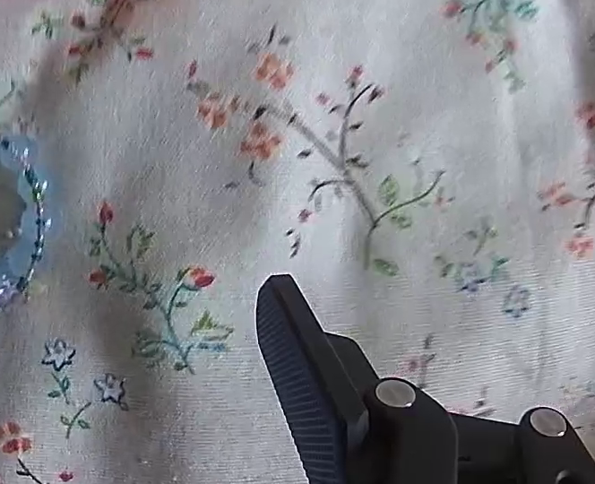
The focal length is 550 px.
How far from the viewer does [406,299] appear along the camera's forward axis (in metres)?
0.158

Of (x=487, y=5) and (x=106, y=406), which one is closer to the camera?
(x=106, y=406)

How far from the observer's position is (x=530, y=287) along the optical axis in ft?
0.536

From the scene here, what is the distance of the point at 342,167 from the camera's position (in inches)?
6.19

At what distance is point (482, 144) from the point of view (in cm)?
16.5

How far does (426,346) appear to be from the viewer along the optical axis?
0.157m

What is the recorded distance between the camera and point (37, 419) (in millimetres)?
141

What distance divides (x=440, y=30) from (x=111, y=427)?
6.07 inches

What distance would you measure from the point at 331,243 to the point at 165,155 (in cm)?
5.3

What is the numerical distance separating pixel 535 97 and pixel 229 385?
0.430 ft

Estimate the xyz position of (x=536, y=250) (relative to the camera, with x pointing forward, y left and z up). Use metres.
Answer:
(0.165, -0.077, -0.005)

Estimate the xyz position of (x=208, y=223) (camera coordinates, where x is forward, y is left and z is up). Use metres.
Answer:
(0.150, 0.024, 0.005)

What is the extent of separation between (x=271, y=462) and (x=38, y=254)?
0.293ft

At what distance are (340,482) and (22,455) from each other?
10.8 cm

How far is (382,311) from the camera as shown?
156 millimetres

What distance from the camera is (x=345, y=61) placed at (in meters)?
0.157

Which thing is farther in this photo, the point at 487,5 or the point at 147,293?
the point at 487,5

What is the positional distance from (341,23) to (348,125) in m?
0.031

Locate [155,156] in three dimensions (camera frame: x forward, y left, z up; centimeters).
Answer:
(14.9, 4.0, 2.4)

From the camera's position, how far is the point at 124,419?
14.4 centimetres
